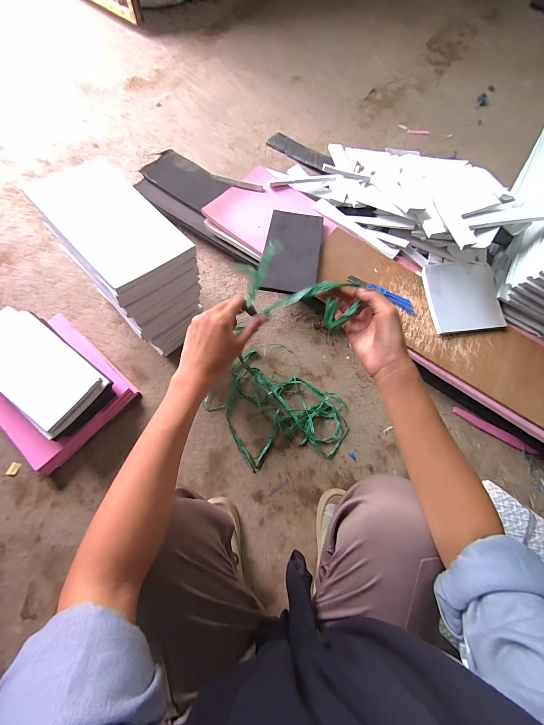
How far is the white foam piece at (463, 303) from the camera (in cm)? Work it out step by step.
Opposite edges: (423, 268), (506, 327)
Physical span parallel to the image plane: about 26.8 cm
Span in pixels = sqrt((506 - 423)^2 + (327 - 268)^2) = 102 px
Focal length: about 270 px
Depth = focal length * physical span / span in pixels = 270 * 26.8 / 102 = 70.9 cm
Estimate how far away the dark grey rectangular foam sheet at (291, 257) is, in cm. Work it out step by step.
Opposite edges: (298, 214), (286, 294)
Physical span parallel to the image plane: about 21.9 cm
Span in pixels = sqrt((298 - 286)^2 + (294 - 214)^2) = 81 px
Depth = focal length * physical span / span in pixels = 270 * 21.9 / 81 = 73.0 cm
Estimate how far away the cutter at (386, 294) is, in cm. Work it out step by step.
Opposite edges: (347, 278), (414, 312)
Physical span parallel to the image plane: about 20.2 cm
Span in pixels = sqrt((414 - 347)^2 + (312 - 278)^2) = 75 px
Depth = focal length * physical span / span in pixels = 270 * 20.2 / 75 = 72.7 cm
